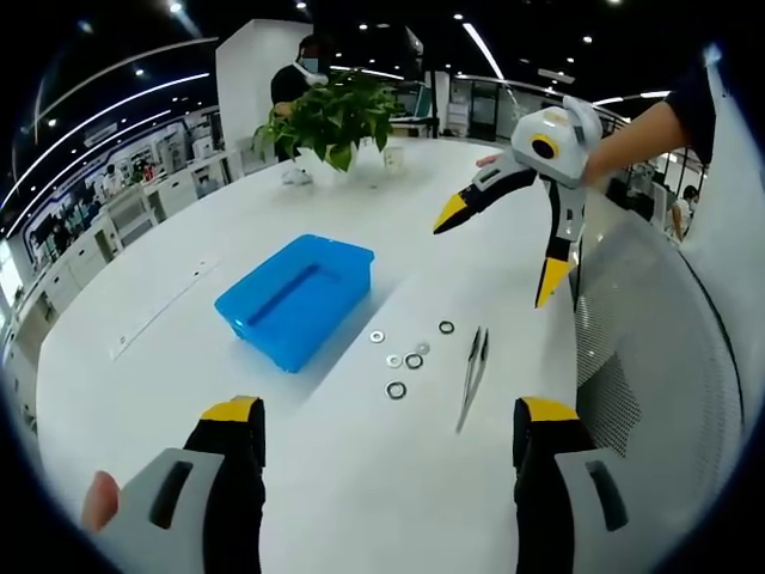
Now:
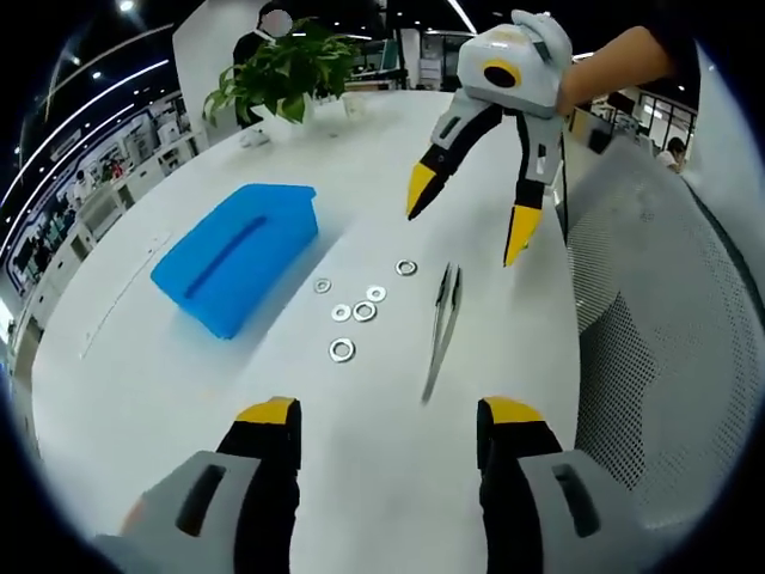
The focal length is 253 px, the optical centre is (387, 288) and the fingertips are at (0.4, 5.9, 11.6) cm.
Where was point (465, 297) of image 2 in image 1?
[491, 354]
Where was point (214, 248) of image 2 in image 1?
[274, 287]
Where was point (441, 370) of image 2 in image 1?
[471, 409]
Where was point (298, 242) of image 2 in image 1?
[354, 296]
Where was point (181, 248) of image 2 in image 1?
[244, 283]
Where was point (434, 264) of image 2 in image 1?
[467, 326]
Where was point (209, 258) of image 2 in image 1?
[269, 296]
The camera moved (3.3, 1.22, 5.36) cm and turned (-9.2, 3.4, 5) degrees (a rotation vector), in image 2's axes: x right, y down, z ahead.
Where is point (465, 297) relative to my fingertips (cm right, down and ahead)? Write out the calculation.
Match in image 1: (491, 354)
Lens distortion: too large to triangulate
Estimated depth ≈ 20.3 cm
Right of the camera ≈ 6.5 cm
Down from the camera ≈ 0.7 cm
Offset = (right, down, depth) - fingertips = (6.5, 0.7, 20.3) - (0.4, 5.9, 11.6) = (6.1, -5.2, 8.7) cm
Between the fingers? no
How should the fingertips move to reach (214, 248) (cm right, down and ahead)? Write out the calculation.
Match in image 1: (274, 287)
Lens distortion: too large to triangulate
Estimated depth ≈ 24.5 cm
Right of the camera ≈ -20.4 cm
Down from the camera ≈ -4.8 cm
Offset = (right, down, depth) - fingertips = (-20.4, -4.8, 24.5) - (0.4, 5.9, 11.6) = (-20.8, -10.7, 12.9) cm
Between the fingers? no
